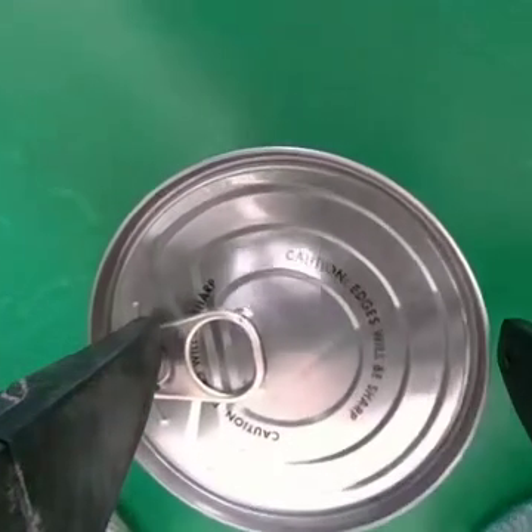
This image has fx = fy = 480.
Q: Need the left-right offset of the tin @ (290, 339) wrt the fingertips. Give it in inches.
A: For the tin @ (290, 339): 0.5in left.
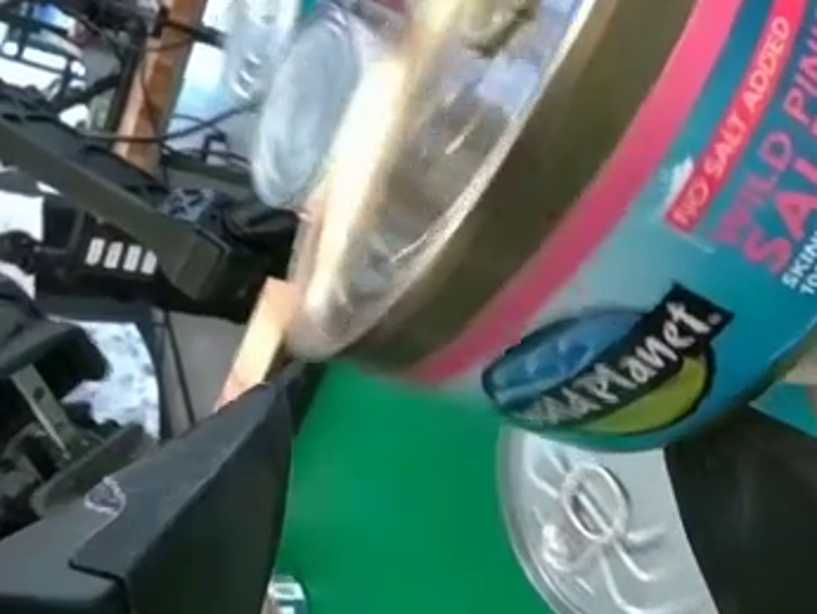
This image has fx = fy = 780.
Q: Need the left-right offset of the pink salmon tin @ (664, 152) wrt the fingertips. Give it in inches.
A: For the pink salmon tin @ (664, 152): 0.5in right.
